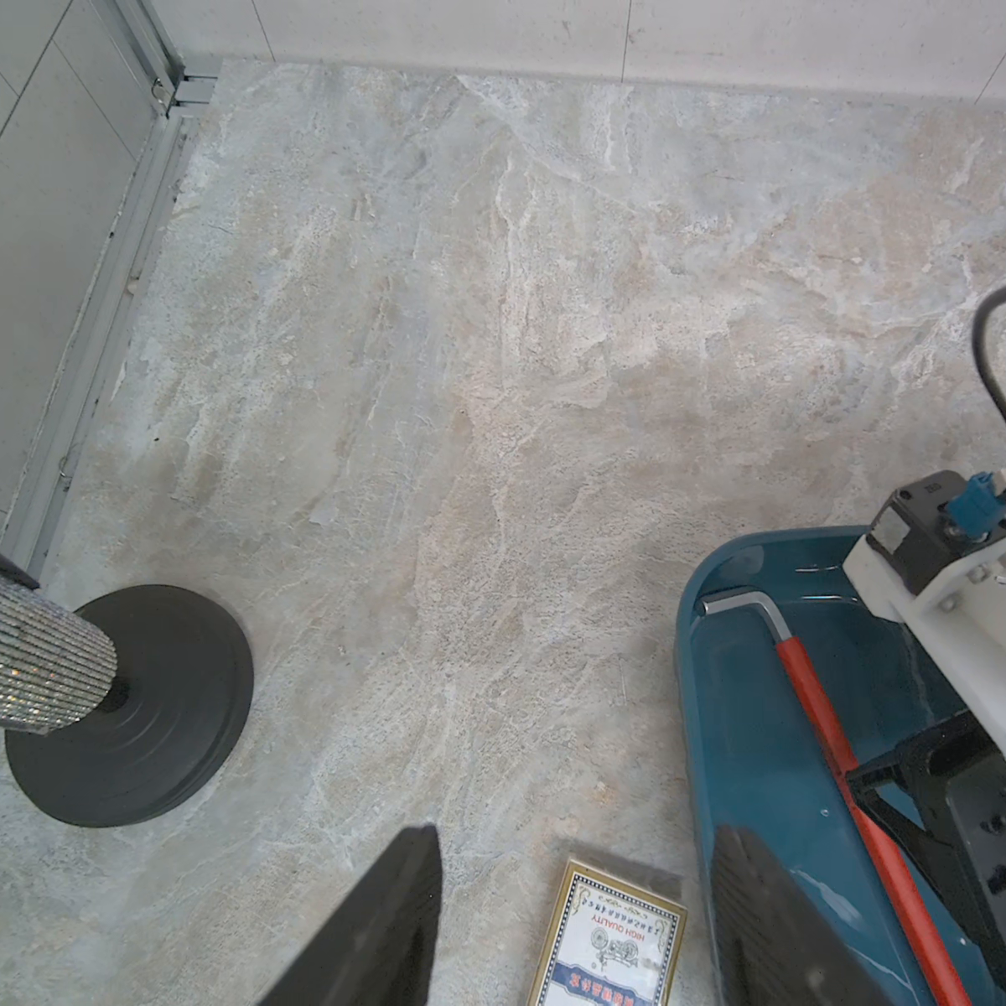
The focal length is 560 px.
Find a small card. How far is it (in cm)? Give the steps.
Position in the image: (616, 927)
Edges: (548, 932), (674, 968)
Apparent size = sqrt((674 - 548)^2 + (968 - 932)^2) = 131 px
Actual size ≈ 5.7 cm
Depth = focal length * actual size / apparent size = 560 * 5.7 / 131 = 24.4 cm
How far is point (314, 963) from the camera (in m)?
0.064
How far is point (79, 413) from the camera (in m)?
0.361
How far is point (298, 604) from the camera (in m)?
0.310
